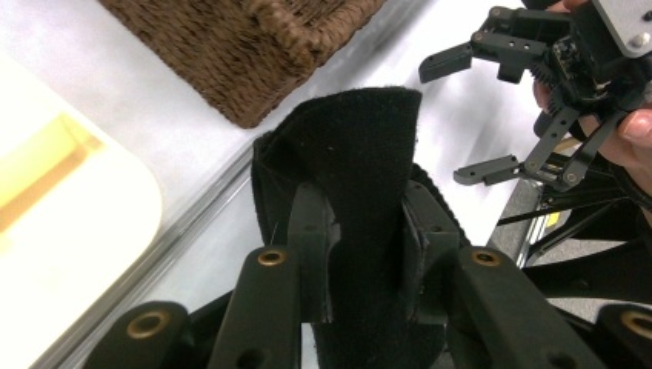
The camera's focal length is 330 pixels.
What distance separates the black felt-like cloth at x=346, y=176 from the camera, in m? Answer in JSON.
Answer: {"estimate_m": 0.087}
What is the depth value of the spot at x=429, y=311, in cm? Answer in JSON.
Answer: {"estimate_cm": 7.9}
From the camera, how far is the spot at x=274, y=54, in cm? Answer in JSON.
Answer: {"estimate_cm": 13.8}
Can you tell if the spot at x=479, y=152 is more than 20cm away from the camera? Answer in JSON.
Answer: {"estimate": true}
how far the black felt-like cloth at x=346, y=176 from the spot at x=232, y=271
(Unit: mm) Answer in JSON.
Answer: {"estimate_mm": 149}
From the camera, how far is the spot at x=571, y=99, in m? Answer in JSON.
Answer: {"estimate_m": 0.209}
